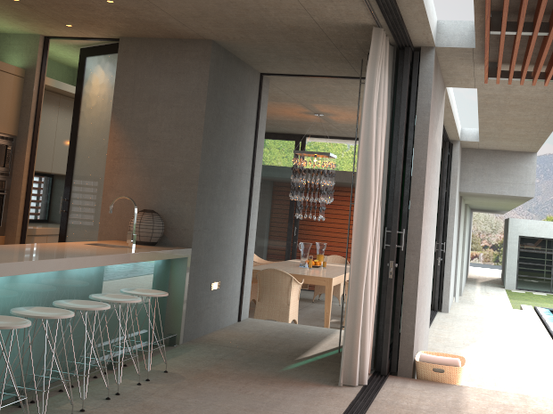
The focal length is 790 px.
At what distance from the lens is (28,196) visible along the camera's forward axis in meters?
8.23

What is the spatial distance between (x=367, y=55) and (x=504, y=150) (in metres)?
9.22

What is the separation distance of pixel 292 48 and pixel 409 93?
1.26m

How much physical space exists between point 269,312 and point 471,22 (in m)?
4.98

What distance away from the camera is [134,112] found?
7831 mm

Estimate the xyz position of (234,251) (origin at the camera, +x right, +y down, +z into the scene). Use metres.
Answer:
(-0.48, 0.49, 8.97)

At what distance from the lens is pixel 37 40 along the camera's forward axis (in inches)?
320

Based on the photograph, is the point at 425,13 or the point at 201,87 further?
the point at 201,87

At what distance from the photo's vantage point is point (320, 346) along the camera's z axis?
8.17 meters

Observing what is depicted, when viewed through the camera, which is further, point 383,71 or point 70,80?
point 70,80

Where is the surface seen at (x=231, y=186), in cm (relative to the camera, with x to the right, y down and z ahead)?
(-49, -23, 865)

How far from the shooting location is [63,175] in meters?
10.3

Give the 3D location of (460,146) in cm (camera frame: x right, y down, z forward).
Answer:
(368, -122, 1572)

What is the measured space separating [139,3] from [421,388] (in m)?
3.96

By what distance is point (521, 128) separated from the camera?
12459 mm

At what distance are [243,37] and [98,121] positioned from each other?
6.39 ft

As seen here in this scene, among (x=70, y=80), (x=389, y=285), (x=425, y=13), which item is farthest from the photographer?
(x=70, y=80)

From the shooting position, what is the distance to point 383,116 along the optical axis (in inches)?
266

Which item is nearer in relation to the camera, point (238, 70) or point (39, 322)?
point (39, 322)

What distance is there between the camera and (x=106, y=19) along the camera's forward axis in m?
7.13

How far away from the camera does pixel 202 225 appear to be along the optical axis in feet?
25.8

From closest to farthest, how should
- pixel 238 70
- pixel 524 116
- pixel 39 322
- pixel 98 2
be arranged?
pixel 39 322 → pixel 98 2 → pixel 238 70 → pixel 524 116

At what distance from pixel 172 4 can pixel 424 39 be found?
7.29 feet
